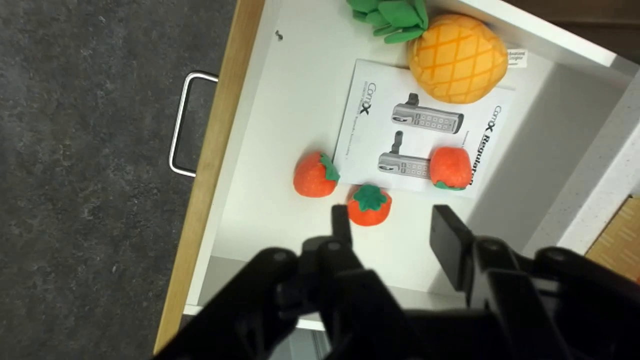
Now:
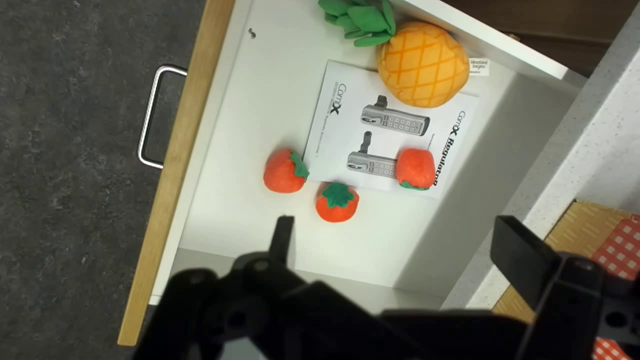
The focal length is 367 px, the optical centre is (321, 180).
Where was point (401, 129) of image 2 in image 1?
[433, 127]
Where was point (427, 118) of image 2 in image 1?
[460, 114]
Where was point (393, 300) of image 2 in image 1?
[427, 304]
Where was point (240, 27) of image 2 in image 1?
[270, 29]
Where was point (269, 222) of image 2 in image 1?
[300, 228]
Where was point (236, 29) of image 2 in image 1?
[265, 31]
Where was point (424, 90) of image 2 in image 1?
[460, 85]
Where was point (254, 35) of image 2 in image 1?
[281, 37]
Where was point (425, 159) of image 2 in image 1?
[461, 157]
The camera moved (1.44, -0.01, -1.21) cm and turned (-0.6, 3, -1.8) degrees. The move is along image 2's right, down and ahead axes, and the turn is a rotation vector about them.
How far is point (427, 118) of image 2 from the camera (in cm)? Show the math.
Same point in image 1: (460, 114)
Lens distortion: small
With the camera's turn undone = (460, 114) rotated by (0.6, -3, 1.8) degrees = (441, 115)
Disparity in x = 441 − 427 = 14 px
Pixels from centre = 441 − 321 = 120 px
Depth = (focal length × move right − pixels from centre × move ahead) ÷ disparity = (367 × 1.44 − 120 × (-1.21)) ÷ 14 = (528.48 − (-145.2)) ÷ 14 = 673.68 ÷ 14 = 48.1 cm
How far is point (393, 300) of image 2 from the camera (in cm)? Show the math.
Same point in image 1: (427, 304)
Lens distortion: small
With the camera's turn undone = (427, 304) rotated by (0.6, -3, 1.8) degrees = (402, 301)
Disparity in x = 402 − 393 = 9 px, too small to triangulate
Depth ≈ 56.9 cm
